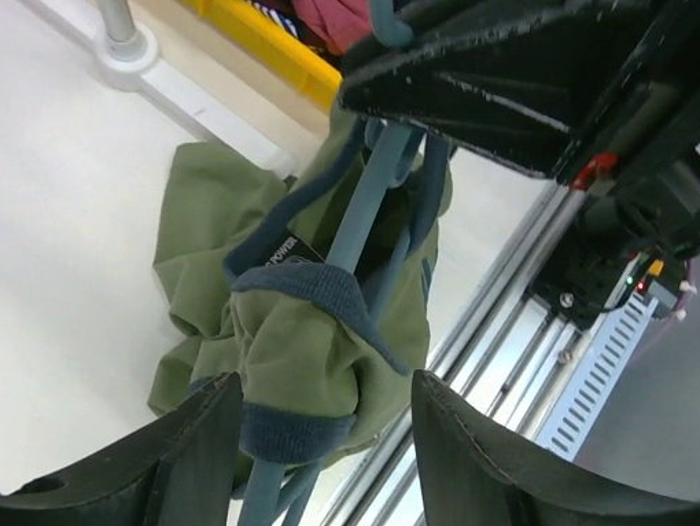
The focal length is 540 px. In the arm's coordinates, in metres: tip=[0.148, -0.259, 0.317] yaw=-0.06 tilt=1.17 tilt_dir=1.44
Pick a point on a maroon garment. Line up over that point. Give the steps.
Maroon garment: pixel (334, 10)
Spot straight below the gripper: (315, 392)
Gap right in the image ≈ 0.041 m
Gap up in the image ≈ 0.359 m
Image right, in the arm's axes = (cos(yaw), sin(yaw)) = (cos(-0.06), sin(-0.06)) = (0.998, -0.060)
Image up, in the arm's axes = (-sin(yaw), cos(yaw)) = (0.060, 0.998)
Move = gap right × image right + gap up × image up = 0.041 × (0.998, -0.060) + 0.359 × (0.060, 0.998) = (0.062, 0.356) m
Target = tip + move = (0.148, -0.259) + (0.062, 0.356) = (0.210, 0.097) m
Distance to move = √(0.062² + 0.356²) = 0.361 m
Already lined up (within 0.02 m)? 0.361 ≥ 0.02, so no
